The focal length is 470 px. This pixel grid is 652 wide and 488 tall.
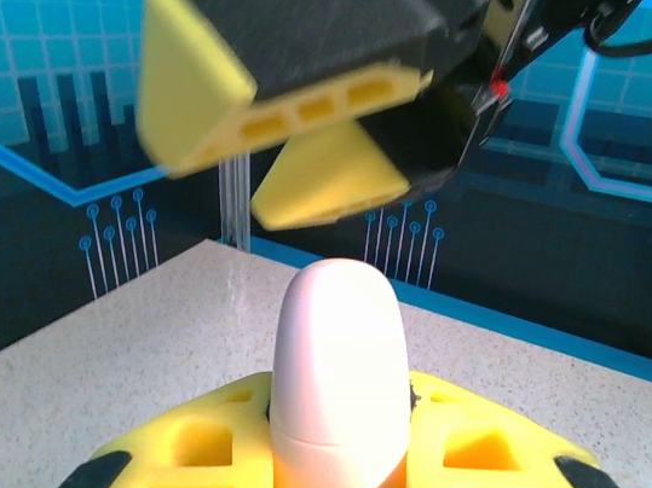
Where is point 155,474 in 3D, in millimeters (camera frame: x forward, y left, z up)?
(64, 23, -31)

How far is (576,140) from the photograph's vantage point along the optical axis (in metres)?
0.56

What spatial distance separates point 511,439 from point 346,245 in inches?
28.13

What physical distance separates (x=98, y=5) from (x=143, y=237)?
0.31 meters

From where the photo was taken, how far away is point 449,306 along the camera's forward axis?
695mm

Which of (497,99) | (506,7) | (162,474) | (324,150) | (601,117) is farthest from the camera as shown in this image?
(601,117)

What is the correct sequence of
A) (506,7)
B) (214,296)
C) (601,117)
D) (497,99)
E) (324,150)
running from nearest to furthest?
(506,7)
(497,99)
(324,150)
(601,117)
(214,296)

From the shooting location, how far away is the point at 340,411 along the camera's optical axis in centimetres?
6.5

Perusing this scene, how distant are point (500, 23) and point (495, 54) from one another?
12 millimetres

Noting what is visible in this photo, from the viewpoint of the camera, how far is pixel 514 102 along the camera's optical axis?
57.7 cm

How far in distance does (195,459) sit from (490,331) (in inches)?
24.18

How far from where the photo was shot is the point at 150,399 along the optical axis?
1.627ft

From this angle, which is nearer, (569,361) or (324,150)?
(324,150)

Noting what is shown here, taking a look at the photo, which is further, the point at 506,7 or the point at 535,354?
the point at 535,354

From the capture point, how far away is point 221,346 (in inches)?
22.77

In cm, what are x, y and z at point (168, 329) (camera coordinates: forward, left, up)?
(60.1, 19.9, -10.8)

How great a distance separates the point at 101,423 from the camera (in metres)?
0.47

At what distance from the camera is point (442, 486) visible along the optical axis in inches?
2.39

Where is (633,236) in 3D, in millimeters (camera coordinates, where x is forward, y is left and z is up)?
(571, -380, 10)

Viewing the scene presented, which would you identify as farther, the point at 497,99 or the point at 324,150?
the point at 324,150

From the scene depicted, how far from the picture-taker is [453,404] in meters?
0.08

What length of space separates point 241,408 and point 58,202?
0.58 m

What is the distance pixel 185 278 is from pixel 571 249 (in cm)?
54.6
